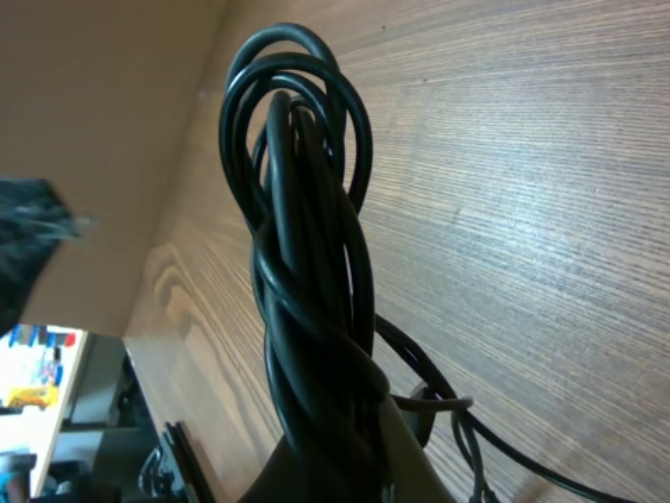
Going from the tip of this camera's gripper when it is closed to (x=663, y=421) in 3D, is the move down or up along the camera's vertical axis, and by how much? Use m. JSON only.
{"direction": "down", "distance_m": 0.038}

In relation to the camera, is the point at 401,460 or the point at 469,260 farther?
the point at 469,260

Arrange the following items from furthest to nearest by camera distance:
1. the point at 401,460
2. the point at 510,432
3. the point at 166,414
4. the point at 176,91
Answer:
the point at 176,91 → the point at 166,414 → the point at 510,432 → the point at 401,460

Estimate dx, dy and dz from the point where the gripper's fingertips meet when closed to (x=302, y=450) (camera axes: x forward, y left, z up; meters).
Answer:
(-0.027, 0.008, 0.005)

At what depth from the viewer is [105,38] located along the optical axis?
0.772 meters

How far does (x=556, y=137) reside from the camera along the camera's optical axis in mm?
254

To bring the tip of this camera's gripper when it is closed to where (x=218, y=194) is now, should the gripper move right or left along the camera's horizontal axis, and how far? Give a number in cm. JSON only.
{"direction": "left", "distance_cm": 17.3}

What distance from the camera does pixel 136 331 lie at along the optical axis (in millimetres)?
867

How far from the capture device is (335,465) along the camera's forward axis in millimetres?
61

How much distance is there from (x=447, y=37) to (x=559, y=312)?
0.231 metres

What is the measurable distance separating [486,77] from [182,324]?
54.2cm

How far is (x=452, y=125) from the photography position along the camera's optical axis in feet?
1.057

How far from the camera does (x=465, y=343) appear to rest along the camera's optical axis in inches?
10.81

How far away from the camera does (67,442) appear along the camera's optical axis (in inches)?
83.83

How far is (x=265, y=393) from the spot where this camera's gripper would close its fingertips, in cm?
37.3

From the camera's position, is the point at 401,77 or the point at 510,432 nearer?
the point at 510,432

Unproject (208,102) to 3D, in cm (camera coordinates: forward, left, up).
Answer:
(81.0, 22.3, 26.4)

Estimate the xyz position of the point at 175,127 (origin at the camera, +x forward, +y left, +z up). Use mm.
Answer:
(869, 303, 235)

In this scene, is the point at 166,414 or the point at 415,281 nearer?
the point at 415,281

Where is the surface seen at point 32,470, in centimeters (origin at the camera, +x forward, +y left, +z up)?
(189.3, 123.9, -89.7)

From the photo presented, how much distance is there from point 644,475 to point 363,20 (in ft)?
1.424

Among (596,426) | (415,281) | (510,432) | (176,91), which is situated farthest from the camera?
(176,91)

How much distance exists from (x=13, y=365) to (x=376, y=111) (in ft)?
7.111

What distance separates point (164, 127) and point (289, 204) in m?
0.874

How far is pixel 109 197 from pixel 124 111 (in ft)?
0.523

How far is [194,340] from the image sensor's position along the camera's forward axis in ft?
2.040

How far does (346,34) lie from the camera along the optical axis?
0.471m
